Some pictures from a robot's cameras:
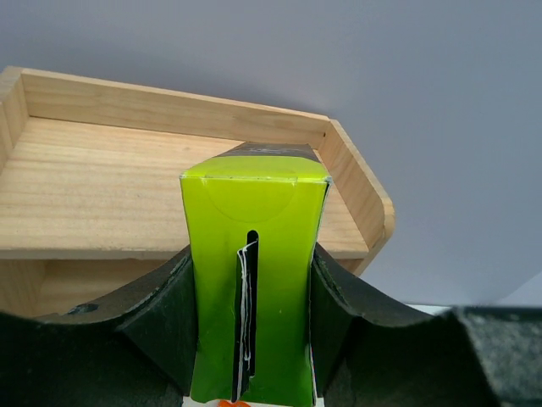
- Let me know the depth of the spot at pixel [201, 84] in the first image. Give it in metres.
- 0.445 metres.
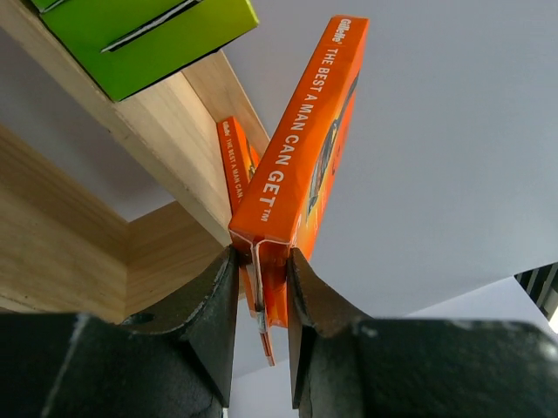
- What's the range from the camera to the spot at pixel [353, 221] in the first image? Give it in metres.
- 0.405 metres.
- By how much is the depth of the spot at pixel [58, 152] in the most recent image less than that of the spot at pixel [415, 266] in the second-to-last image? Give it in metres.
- 0.363 metres.
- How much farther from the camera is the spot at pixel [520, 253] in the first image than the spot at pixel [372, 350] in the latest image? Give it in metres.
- 0.790 metres.
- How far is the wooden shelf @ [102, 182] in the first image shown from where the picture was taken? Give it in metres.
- 0.334 metres.
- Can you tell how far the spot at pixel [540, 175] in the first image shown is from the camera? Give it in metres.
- 0.637 metres.
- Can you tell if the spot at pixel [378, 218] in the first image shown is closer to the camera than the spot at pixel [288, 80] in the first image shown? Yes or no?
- Yes.
